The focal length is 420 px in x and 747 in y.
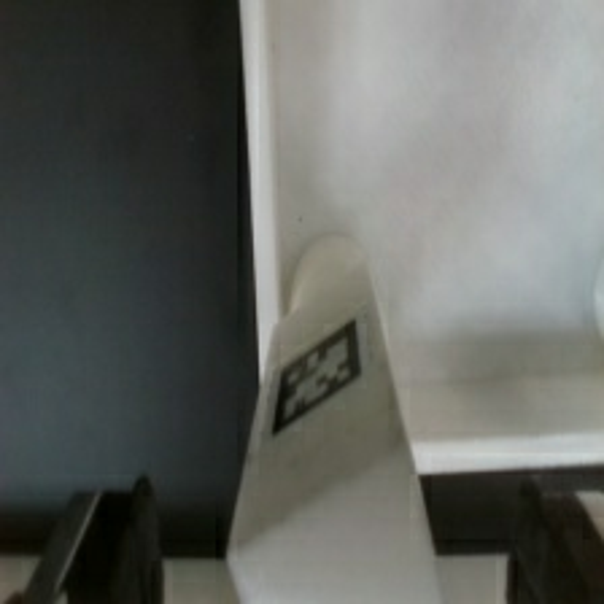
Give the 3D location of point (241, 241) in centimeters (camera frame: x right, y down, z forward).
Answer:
(-2.4, -1.2, 15.8)

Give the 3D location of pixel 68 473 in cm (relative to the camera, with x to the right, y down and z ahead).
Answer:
(-9.7, 4.1, 17.5)

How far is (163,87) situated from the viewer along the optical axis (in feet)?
0.486

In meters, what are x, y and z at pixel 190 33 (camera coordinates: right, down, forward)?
(-0.039, -0.050, 0.145)

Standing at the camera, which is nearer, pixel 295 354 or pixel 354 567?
pixel 354 567

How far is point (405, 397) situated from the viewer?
0.164 meters

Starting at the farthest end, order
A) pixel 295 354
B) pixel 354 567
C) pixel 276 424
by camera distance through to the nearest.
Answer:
1. pixel 295 354
2. pixel 276 424
3. pixel 354 567

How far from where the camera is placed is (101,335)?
0.164 meters

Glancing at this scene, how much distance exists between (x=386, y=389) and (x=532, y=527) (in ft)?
0.094

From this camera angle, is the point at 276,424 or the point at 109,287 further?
the point at 109,287

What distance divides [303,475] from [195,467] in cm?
11.1

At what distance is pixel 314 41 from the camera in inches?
5.70

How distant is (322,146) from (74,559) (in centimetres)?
10.8

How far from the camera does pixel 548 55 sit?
0.482ft

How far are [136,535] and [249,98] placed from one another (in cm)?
7.2

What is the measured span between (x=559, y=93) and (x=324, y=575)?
0.133m

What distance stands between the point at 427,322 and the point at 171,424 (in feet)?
0.340

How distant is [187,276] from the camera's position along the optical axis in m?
0.160

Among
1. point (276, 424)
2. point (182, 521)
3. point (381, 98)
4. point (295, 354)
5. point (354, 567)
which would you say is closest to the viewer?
point (354, 567)

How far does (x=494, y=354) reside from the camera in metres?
0.166

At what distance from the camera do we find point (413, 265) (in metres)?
0.160

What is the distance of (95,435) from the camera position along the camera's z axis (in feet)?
0.564

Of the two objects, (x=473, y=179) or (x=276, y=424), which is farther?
(x=473, y=179)
